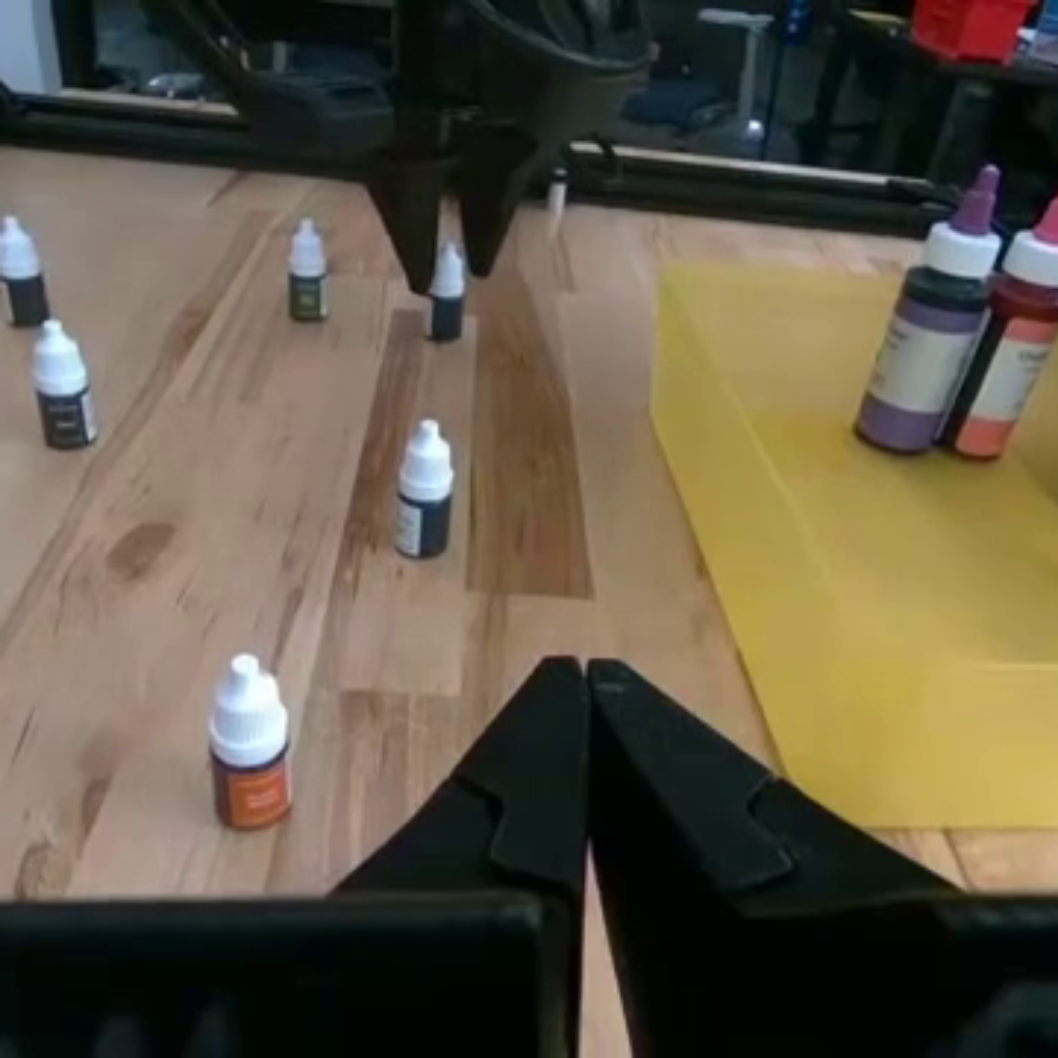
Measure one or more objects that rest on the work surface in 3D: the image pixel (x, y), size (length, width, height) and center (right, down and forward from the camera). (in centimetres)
- small white-capped dropper bottle: [248, 724], [1.8, 1.6, 4.3], [-6.8, 5.4, 22.8] cm

